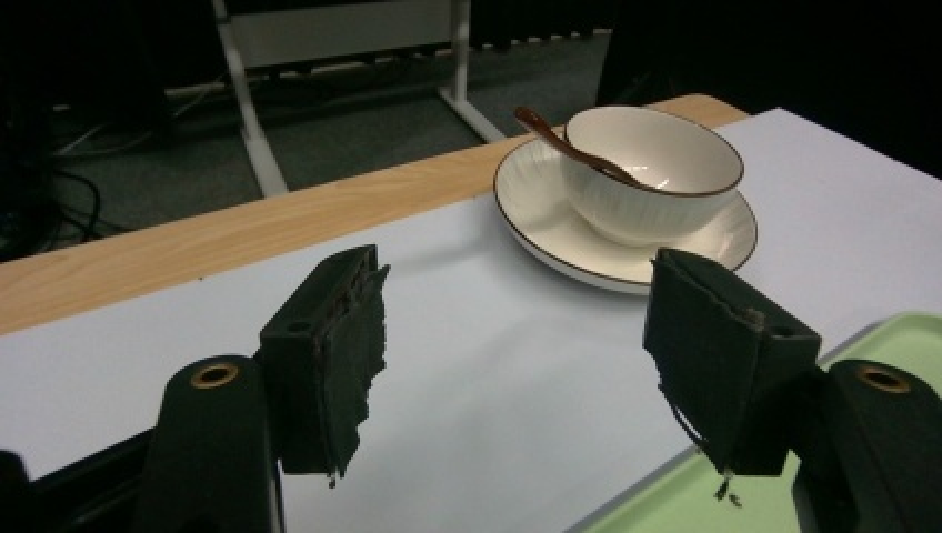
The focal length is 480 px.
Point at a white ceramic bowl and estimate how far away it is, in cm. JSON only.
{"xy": [680, 161], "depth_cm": 34.3}
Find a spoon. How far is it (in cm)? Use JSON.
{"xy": [538, 121], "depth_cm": 22.1}
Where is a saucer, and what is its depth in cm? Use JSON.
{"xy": [532, 180], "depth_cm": 37.8}
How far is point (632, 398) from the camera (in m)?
0.257
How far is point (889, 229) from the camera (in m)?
0.385
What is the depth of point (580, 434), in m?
0.241
